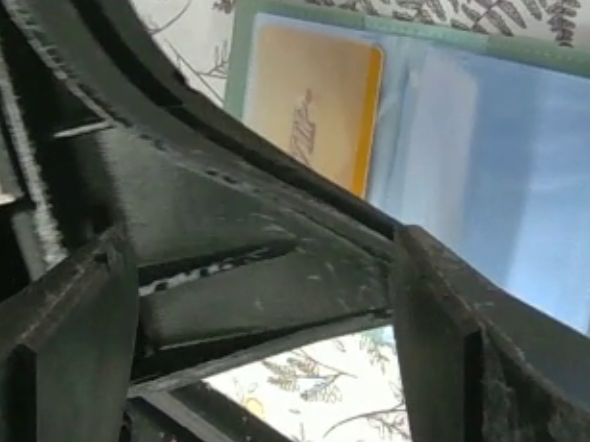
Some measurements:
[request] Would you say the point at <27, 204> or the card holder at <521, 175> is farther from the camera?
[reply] The farther one is the card holder at <521, 175>.
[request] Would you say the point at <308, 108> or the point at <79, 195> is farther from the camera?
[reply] The farther one is the point at <308, 108>.
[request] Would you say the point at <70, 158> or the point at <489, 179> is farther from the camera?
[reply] The farther one is the point at <489, 179>.
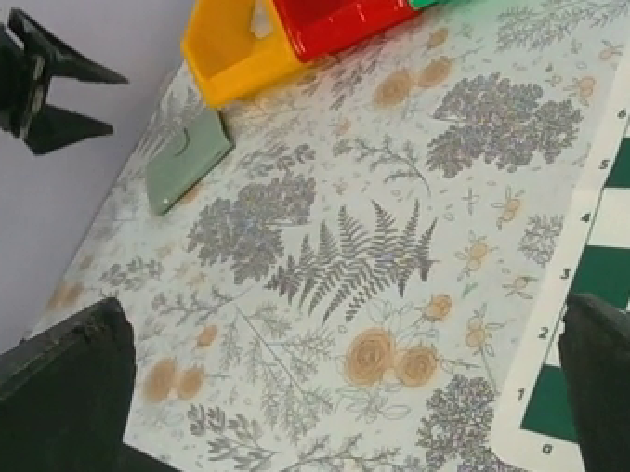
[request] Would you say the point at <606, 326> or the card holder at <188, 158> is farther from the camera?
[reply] The farther one is the card holder at <188, 158>.
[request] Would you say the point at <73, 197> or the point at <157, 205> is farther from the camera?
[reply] The farther one is the point at <73, 197>.
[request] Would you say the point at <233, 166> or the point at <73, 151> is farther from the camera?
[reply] The farther one is the point at <73, 151>.
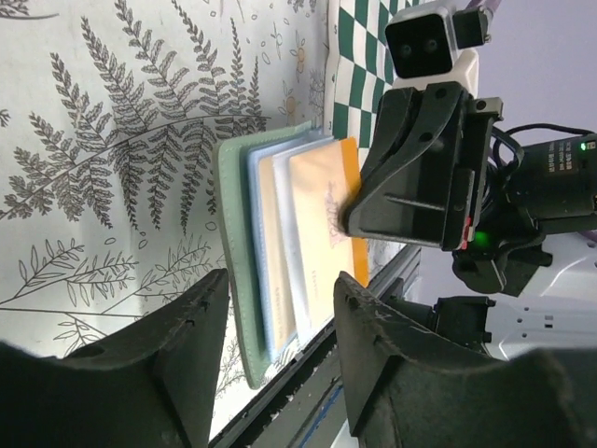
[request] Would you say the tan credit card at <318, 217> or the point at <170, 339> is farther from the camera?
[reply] The farther one is the tan credit card at <318, 217>.
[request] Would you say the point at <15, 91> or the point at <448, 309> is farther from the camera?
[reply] The farther one is the point at <448, 309>.
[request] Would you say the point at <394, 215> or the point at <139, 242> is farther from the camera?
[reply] The farther one is the point at <394, 215>.
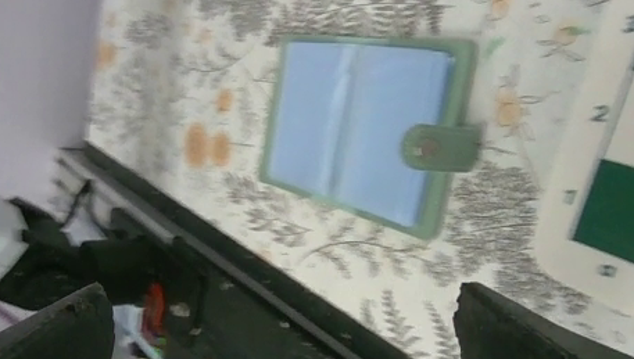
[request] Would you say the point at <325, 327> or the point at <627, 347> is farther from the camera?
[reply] The farther one is the point at <325, 327>.
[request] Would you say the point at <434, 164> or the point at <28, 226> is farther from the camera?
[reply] The farther one is the point at <28, 226>.
